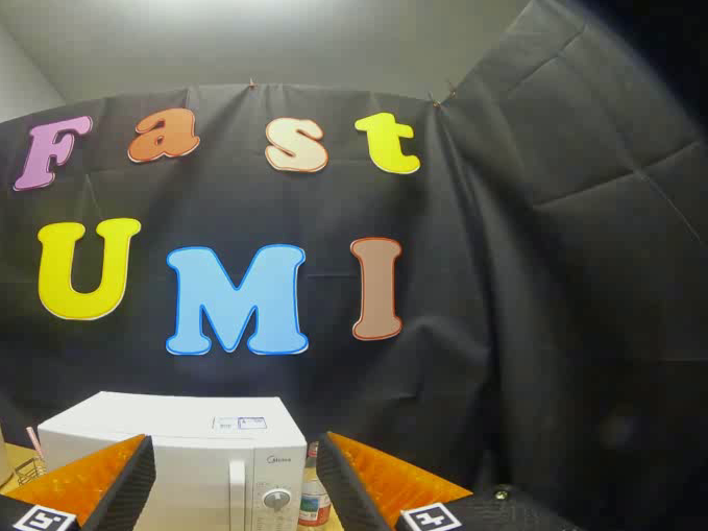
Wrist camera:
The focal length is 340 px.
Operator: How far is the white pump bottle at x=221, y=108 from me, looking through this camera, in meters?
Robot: White pump bottle not found.
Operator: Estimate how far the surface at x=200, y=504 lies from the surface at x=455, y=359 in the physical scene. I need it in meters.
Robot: Approximately 0.725 m.
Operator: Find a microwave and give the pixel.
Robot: x=190, y=475
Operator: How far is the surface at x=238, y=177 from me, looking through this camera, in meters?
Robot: Approximately 0.885 m.
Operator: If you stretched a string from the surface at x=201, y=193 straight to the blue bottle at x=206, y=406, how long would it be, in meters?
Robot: No blue bottle in this image.
